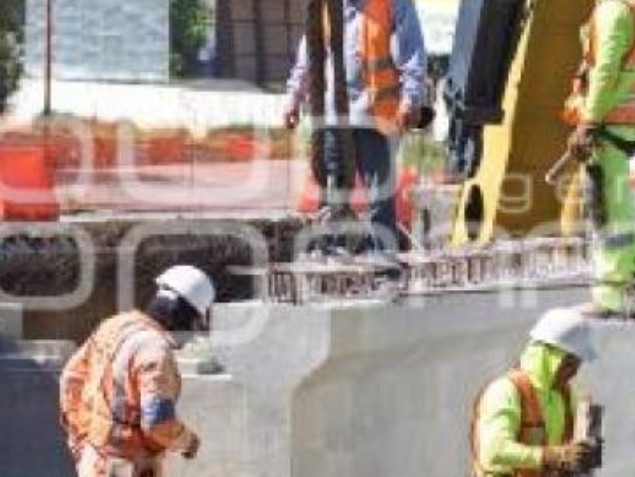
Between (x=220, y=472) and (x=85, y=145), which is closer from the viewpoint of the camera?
(x=220, y=472)

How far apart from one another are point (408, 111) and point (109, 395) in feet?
18.2

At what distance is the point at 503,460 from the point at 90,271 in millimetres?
14767

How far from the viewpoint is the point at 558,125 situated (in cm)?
2556

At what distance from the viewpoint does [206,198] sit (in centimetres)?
3598

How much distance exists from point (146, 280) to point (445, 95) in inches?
154

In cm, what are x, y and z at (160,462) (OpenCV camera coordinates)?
(-57, 82, 1457)

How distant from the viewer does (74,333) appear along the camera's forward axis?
2835 centimetres

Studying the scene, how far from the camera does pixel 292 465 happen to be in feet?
51.5

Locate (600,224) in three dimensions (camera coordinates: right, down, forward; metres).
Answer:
(1.21, -0.06, 16.86)

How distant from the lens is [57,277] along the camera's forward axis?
92.4 ft

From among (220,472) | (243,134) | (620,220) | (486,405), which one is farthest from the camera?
(243,134)

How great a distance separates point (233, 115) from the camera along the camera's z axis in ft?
251

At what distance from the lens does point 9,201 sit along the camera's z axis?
29.2 meters

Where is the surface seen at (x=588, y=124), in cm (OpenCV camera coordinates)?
(113, -48, 1651)

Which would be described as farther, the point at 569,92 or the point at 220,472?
the point at 569,92

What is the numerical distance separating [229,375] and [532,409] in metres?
3.27

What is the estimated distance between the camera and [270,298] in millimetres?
16211

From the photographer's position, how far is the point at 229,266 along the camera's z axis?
29.9m

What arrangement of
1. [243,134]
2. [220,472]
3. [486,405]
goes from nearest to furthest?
[486,405] < [220,472] < [243,134]

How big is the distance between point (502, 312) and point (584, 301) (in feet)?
2.65

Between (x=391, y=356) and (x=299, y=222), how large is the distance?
1281cm

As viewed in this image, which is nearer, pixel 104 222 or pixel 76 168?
pixel 104 222
